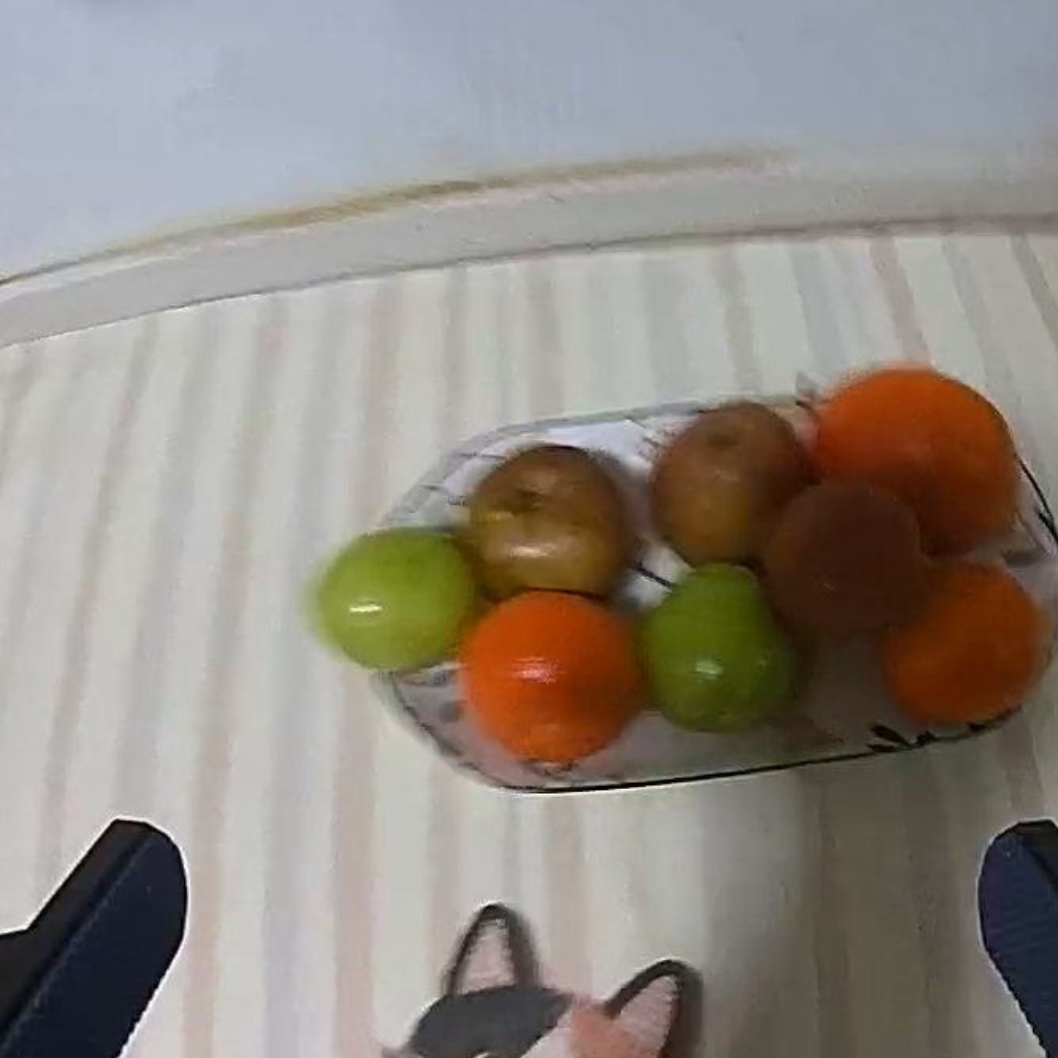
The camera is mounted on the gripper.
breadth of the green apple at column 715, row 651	49 millimetres.
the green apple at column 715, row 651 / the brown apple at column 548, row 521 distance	75 millimetres.
